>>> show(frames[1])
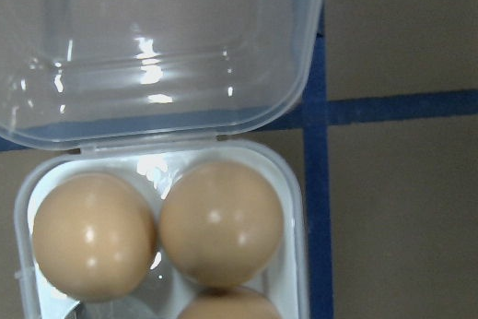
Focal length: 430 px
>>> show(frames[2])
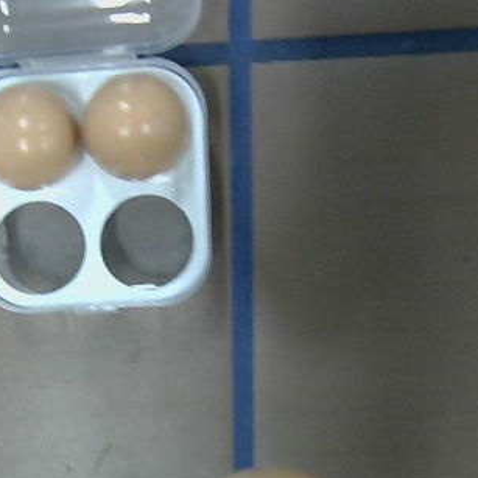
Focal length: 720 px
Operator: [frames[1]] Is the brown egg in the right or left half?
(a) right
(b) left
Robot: b
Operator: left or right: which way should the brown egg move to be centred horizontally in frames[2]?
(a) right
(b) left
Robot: a
